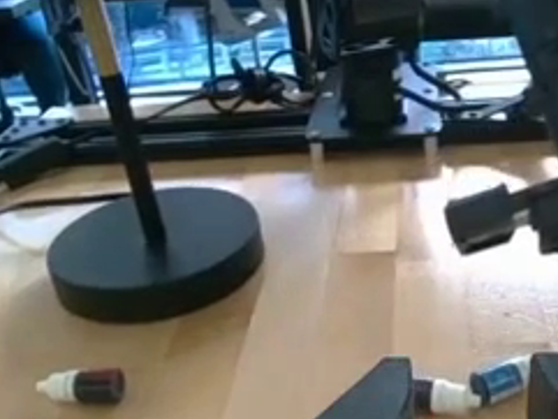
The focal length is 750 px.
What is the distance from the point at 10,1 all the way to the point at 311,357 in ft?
5.869

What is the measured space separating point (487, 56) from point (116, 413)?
71.1 centimetres

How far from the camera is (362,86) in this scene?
70.5cm

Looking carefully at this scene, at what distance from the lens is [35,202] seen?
28.39 inches

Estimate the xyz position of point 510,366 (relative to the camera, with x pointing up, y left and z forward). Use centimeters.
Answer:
(-8.8, -13.0, 40.3)

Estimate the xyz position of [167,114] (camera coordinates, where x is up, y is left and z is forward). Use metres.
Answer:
(0.102, 0.117, 0.854)

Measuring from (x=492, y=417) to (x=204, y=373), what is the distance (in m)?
0.176

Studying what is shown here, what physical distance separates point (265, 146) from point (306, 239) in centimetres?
18.9

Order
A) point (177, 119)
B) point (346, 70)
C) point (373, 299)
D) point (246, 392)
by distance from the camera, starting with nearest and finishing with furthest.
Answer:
point (246, 392) < point (373, 299) < point (346, 70) < point (177, 119)

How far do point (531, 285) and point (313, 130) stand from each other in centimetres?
30.6

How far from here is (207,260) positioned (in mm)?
532

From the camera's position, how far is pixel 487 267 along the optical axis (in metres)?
0.526

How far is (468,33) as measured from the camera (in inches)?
38.46

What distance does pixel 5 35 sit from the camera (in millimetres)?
2543

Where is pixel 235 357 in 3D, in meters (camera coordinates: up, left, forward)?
(-0.093, 0.026, 0.474)

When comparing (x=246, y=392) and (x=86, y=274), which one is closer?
(x=246, y=392)

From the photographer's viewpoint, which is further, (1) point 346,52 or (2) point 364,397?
(1) point 346,52

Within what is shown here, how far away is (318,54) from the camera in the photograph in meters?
0.928

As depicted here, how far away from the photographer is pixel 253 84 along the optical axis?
2.807ft

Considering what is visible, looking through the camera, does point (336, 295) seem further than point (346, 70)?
No

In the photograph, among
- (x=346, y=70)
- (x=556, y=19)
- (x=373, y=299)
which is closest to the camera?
(x=556, y=19)

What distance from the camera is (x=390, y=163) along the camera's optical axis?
2.313 feet

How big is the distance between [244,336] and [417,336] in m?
0.113
